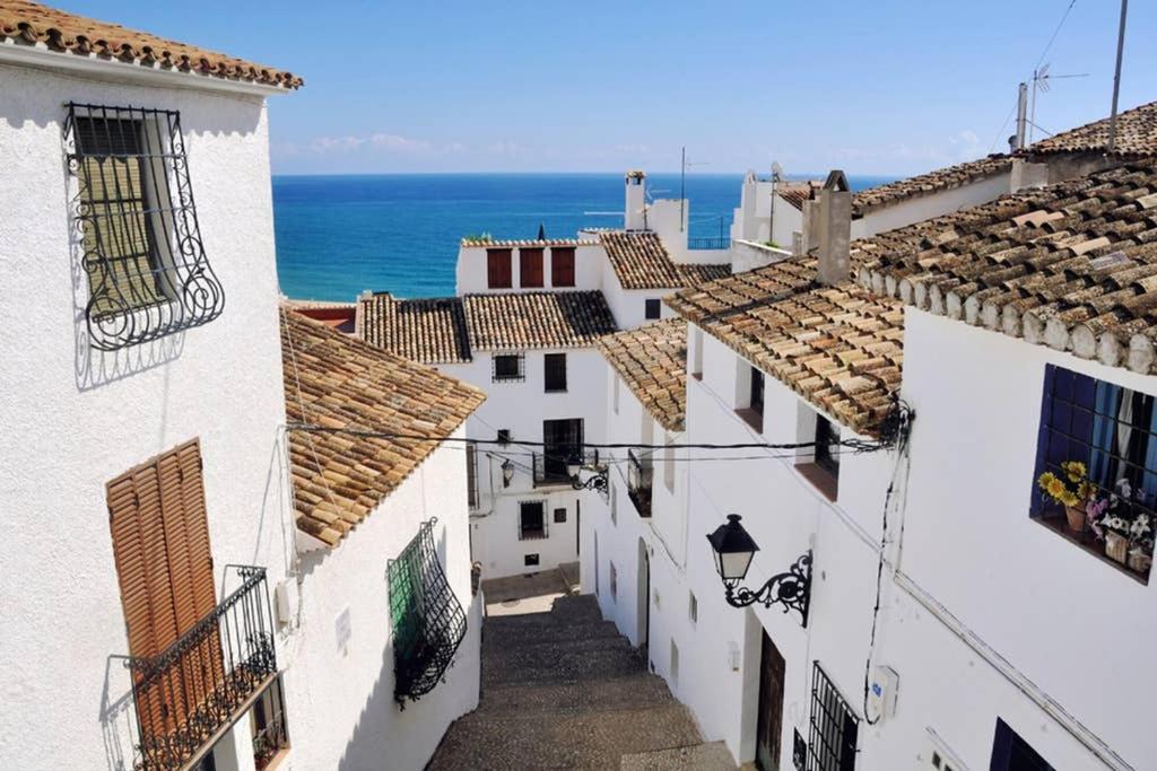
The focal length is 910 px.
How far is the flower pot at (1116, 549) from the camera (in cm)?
476.6
